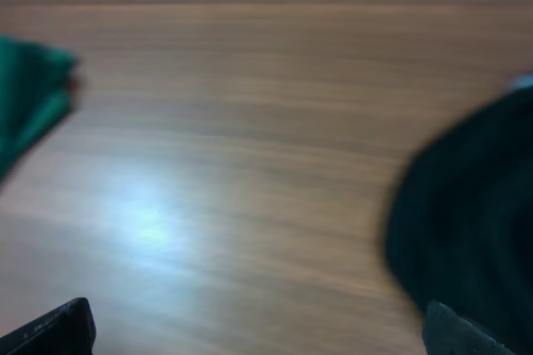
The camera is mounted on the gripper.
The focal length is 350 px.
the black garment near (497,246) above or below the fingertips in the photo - Above.
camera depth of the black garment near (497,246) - 9.9 inches.
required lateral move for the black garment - Right.
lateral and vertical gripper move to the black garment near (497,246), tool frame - 6.7 inches right / 2.8 inches down.
